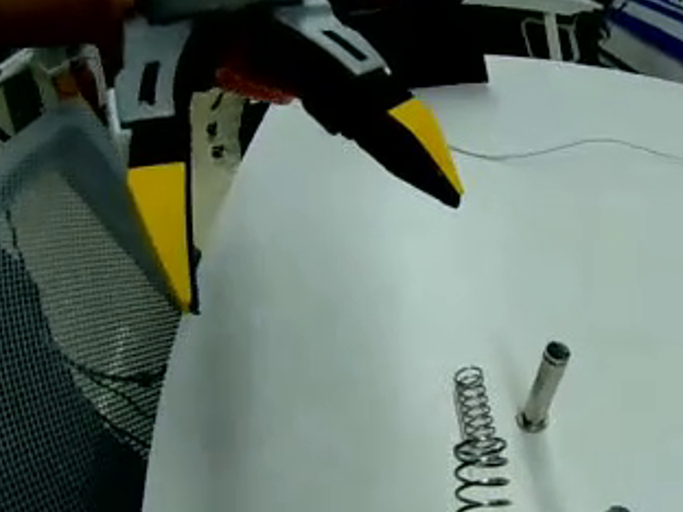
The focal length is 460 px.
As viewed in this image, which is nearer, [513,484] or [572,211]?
[513,484]

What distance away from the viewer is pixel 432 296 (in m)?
0.289

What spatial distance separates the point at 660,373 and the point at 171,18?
0.320 meters

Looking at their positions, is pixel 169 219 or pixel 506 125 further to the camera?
pixel 506 125

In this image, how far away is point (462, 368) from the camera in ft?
0.796

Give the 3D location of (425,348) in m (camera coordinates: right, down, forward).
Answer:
(0.048, 0.053, 0.257)

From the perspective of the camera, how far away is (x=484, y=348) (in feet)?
0.826

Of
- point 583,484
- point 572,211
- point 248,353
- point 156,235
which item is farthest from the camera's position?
point 572,211

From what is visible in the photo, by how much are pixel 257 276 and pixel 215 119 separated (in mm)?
2324

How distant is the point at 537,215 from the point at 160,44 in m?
0.303

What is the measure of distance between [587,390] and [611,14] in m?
4.717

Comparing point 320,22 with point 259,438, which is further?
point 259,438

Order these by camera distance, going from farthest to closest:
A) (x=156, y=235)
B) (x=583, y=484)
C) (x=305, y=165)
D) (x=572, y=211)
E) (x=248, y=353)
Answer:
(x=305, y=165)
(x=572, y=211)
(x=248, y=353)
(x=583, y=484)
(x=156, y=235)

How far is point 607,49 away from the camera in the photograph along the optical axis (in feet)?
12.119

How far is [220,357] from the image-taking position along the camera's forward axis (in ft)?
0.883

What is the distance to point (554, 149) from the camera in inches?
17.44

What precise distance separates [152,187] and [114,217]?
0.165 meters

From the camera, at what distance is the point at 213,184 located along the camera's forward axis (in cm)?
206.7

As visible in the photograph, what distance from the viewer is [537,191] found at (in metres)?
0.379

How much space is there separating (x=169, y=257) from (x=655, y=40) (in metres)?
4.073

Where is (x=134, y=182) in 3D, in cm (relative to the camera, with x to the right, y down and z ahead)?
(-7.1, -2.6, 14.3)

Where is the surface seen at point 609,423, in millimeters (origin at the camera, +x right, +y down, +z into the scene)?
(139, 88, 201)

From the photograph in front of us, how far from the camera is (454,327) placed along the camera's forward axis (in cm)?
26.7
